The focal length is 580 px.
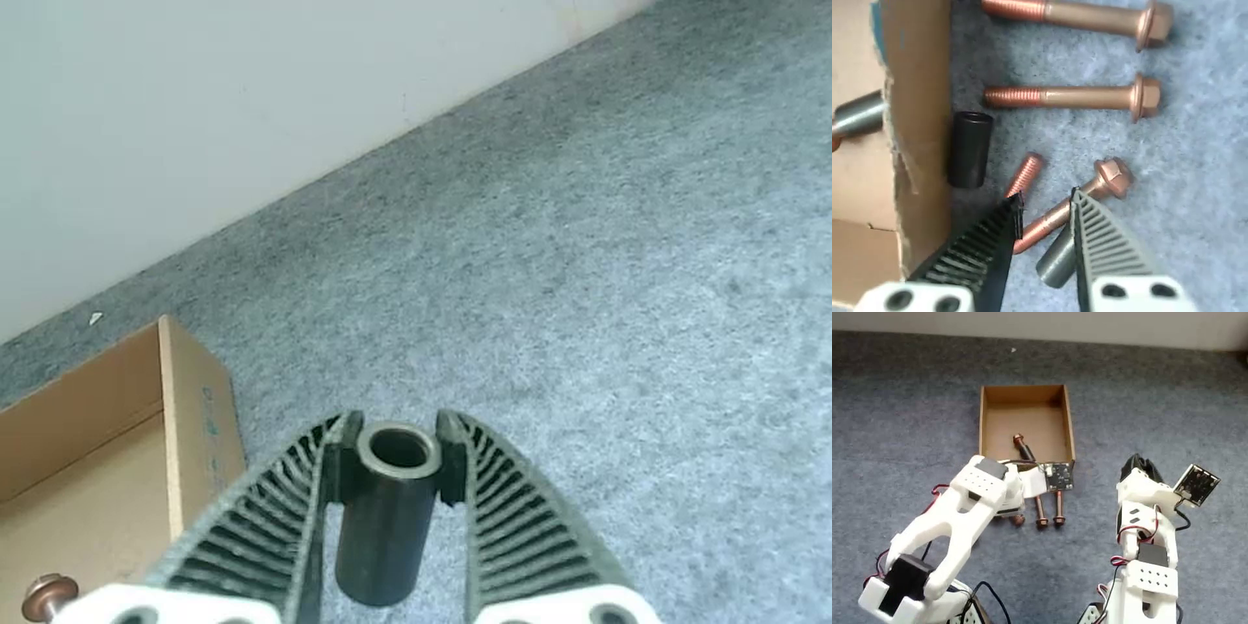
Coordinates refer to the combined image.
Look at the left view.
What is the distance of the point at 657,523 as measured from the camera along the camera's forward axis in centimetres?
19.4

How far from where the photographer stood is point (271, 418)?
11.41 inches

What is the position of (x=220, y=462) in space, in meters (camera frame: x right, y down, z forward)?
(-0.091, 0.065, 0.254)

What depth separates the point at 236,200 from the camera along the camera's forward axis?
430 mm

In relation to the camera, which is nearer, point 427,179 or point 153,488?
point 153,488

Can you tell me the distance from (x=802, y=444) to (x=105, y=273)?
0.444m

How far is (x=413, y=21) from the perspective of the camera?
386mm

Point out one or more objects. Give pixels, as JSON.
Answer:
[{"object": "dark sleeve", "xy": [386, 532]}]

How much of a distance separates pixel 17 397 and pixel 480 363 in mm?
324

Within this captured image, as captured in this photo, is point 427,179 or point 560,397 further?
point 427,179

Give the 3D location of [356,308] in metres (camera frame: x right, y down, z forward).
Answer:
(-0.041, -0.002, 0.321)

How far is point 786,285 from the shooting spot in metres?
0.234

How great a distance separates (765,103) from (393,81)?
230 mm

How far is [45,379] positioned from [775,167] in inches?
17.63

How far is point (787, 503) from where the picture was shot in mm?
184

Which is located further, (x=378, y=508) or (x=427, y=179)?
(x=427, y=179)

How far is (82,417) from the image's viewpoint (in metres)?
0.299

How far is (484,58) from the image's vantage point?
1.357ft
